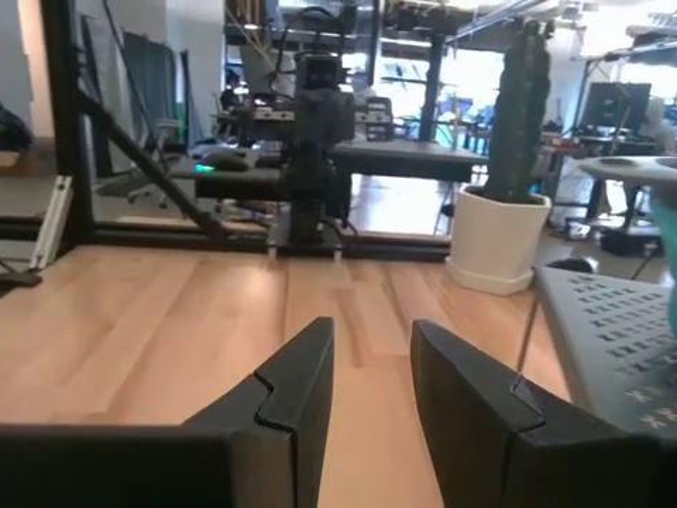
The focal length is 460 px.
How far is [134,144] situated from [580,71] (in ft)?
17.11

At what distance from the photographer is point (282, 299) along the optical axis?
0.59 m

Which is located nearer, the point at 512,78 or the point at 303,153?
the point at 512,78

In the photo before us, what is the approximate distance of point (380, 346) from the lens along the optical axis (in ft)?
1.66

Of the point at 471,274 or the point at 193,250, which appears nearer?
the point at 471,274

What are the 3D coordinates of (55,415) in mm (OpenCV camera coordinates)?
(-223, 127, 356)

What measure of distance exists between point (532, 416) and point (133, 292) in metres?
0.59

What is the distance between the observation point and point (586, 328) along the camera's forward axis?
231 millimetres

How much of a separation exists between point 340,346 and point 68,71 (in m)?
0.55

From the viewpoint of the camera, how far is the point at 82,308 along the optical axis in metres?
0.53

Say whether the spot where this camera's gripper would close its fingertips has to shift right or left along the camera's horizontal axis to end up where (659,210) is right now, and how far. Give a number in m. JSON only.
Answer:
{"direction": "right", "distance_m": 0.121}

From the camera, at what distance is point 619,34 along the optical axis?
4.65 m

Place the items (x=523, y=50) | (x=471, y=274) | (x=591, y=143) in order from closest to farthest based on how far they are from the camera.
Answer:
(x=523, y=50), (x=471, y=274), (x=591, y=143)

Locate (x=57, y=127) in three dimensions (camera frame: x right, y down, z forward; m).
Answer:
(-0.412, -0.185, 0.665)

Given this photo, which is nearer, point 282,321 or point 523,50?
point 282,321

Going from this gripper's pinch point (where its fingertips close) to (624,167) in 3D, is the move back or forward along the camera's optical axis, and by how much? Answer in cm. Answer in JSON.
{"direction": "forward", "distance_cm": 7.9}

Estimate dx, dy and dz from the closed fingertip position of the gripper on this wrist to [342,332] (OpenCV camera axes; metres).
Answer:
(-0.007, 0.071, 0.417)

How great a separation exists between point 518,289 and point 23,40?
17.343 feet

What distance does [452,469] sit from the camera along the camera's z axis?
80 mm

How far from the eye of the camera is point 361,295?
63.2cm

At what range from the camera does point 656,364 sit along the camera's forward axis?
20.1 centimetres

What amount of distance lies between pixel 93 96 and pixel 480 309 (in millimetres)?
633

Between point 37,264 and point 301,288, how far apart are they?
0.37 m

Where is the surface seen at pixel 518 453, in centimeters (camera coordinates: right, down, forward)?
(2.2, 2.5, 5.6)

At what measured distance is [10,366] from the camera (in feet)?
1.35

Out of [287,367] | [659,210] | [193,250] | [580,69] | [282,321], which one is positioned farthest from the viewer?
[580,69]

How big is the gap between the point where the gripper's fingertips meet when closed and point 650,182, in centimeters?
12.1
